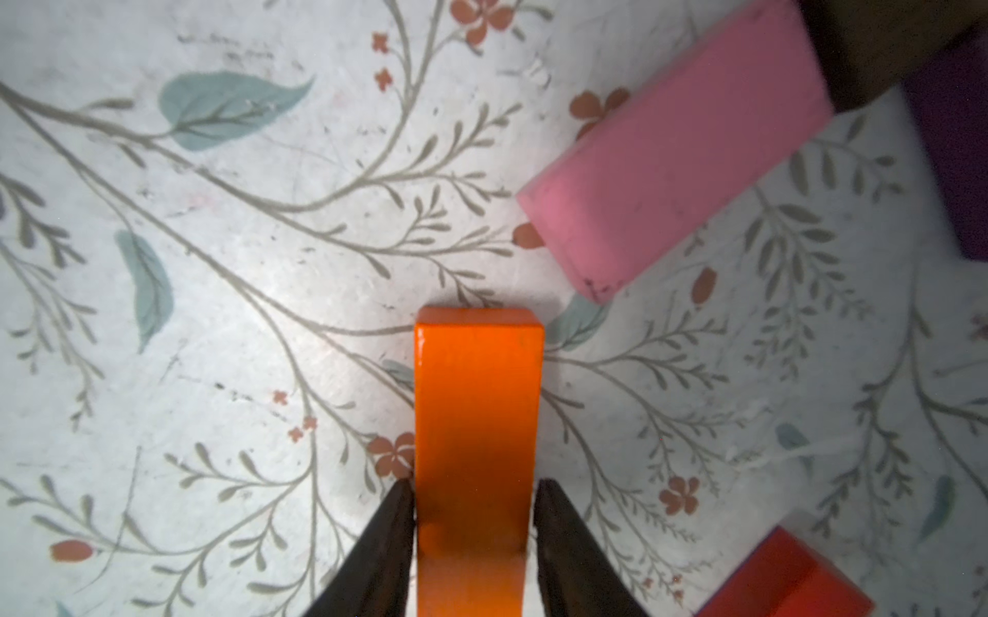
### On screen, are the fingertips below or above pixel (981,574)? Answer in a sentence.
In the picture, the fingertips are above pixel (981,574).

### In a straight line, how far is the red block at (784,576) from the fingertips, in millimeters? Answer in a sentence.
The gap between the jaw tips and the red block at (784,576) is about 100 mm.

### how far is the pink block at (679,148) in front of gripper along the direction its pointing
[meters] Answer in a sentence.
To be level with the pink block at (679,148), the gripper must still advance 0.013 m.

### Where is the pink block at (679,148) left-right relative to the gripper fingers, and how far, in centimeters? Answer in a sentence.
Laterally, the pink block at (679,148) lies away from the gripper tips by 4.0 cm right.

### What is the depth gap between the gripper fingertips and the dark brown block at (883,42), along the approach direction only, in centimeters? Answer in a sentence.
The gripper's remaining advance to be level with the dark brown block at (883,42) is 2.3 cm.

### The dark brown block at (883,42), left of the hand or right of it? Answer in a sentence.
The side of the gripper that the dark brown block at (883,42) is on is the right.

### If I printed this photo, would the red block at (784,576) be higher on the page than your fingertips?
No.

